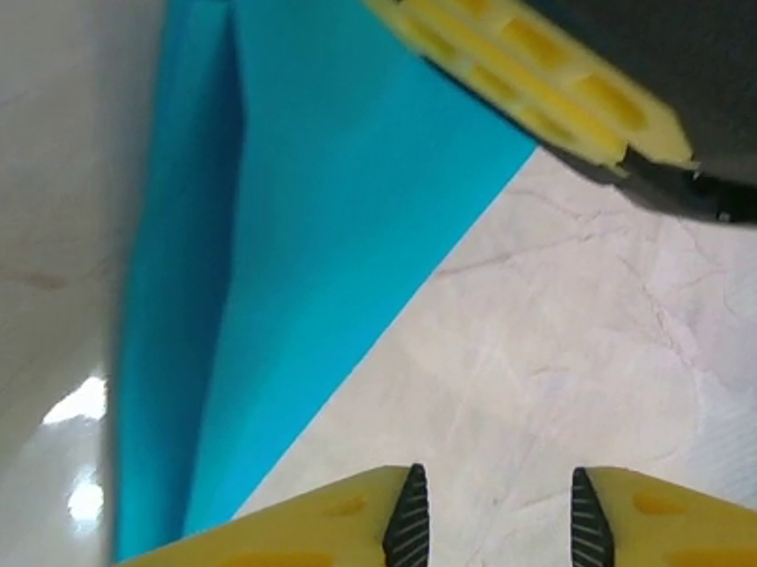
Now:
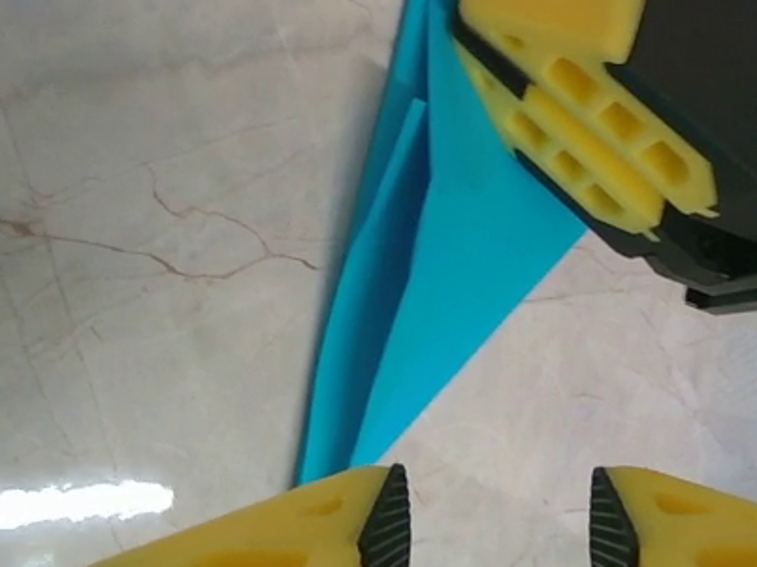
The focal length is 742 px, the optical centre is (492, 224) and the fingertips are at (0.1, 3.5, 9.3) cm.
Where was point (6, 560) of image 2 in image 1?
out of view
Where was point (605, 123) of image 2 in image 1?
[514, 42]
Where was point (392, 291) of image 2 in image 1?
[209, 298]
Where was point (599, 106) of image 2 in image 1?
[498, 21]
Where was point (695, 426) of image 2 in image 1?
[694, 374]
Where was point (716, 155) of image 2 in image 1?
[682, 103]
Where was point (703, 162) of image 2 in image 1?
[663, 110]
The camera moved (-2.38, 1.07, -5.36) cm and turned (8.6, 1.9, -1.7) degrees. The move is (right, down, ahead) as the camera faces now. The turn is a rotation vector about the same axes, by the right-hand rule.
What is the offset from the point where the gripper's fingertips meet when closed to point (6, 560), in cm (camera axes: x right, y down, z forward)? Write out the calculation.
Same point in image 1: out of view, so can't triangulate
Depth by eye ~ 10.5 cm
Right of the camera = (x - centre x) * depth / focal length = (6 - 492) * 10.5 / 742 = -6.9 cm
Down from the camera = (y - centre y) * depth / focal length = (560 - 224) * 10.5 / 742 = 4.8 cm
Offset = (right, down, depth) - fingertips = (-6.9, 4.8, 10.5) - (0.1, 3.5, 9.3) = (-7.0, 1.3, 1.2) cm
Between the fingers? no
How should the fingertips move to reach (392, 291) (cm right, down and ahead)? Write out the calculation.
Same point in image 1: (209, 298)
Lens distortion: small
Corrected for the turn = (209, 298) rotated by (-8.6, -1.9, 1.7) degrees = (169, 406)
Parallax in x = 169 - 392 = -223 px
Pixels from centre = 169 - 492 = -323 px
Depth = (focal length * move right - pixels from centre * move ahead) / parallax = (742 * (-2.38) - (-323) * (-5.36)) / (-223) = (-1765.96 - 1731.28) / (-223) = -3497.24 / (-223) = 15.7 cm
Right of the camera = (x - centre x) * depth / focal length = (392 - 492) * 15.7 / 742 = -2.1 cm
Down from the camera = (y - centre y) * depth / focal length = (291 - 224) * 15.7 / 742 = 1.4 cm
Offset = (right, down, depth) - fingertips = (-2.1, 1.4, 15.7) - (0.1, 3.5, 9.3) = (-2.2, -2.1, 6.4) cm
Between the fingers? no
